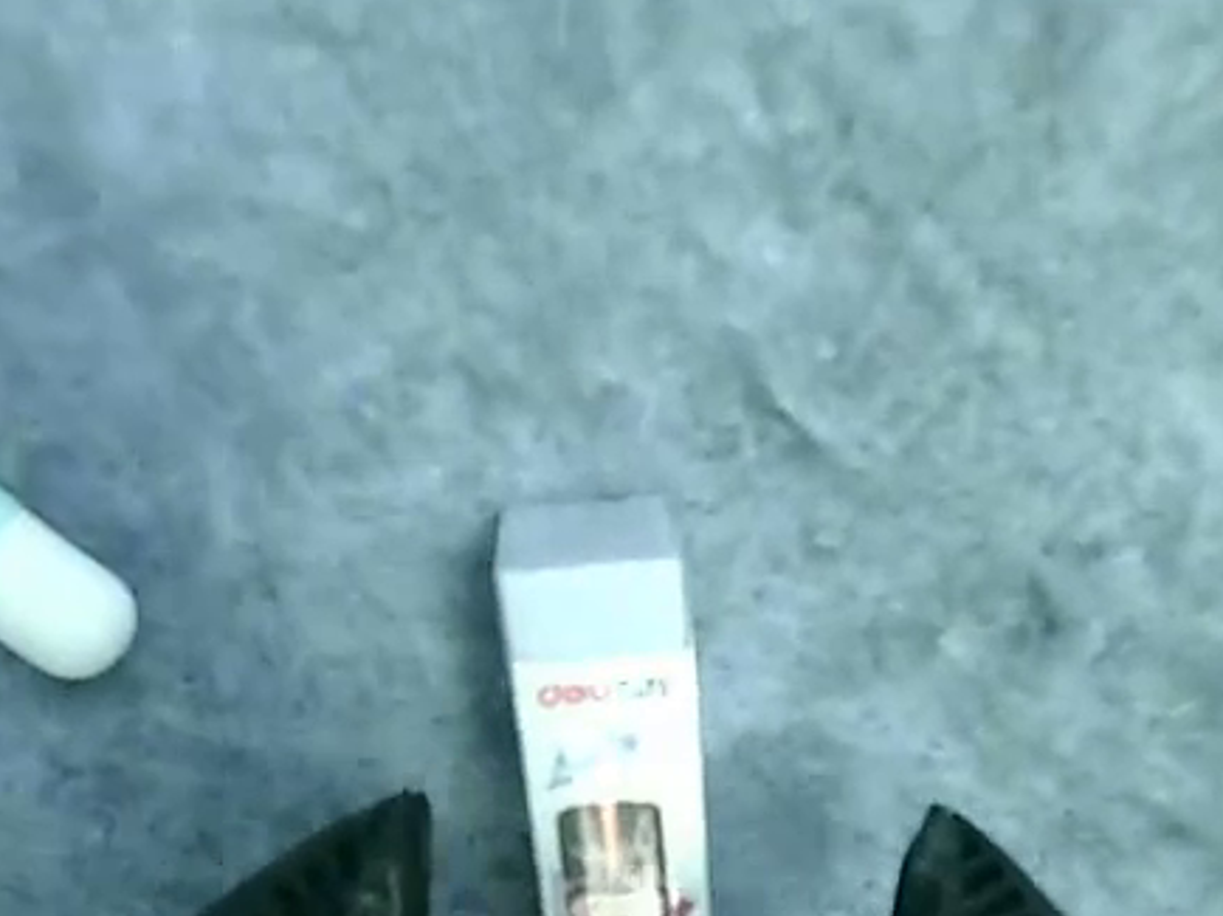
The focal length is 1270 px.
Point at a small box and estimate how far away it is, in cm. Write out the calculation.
Pixel: (607, 790)
Opposite edges: (528, 806), (701, 782)
Apparent span = √((701 − 528)² + (806 − 782)²) = 175 px
Real span ≈ 1.7 cm
Distance = focal length × real span ÷ apparent span = 1270 × 1.7 ÷ 175 = 12.3 cm
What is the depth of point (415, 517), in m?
0.13
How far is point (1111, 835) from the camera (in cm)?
14.4
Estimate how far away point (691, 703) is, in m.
0.12
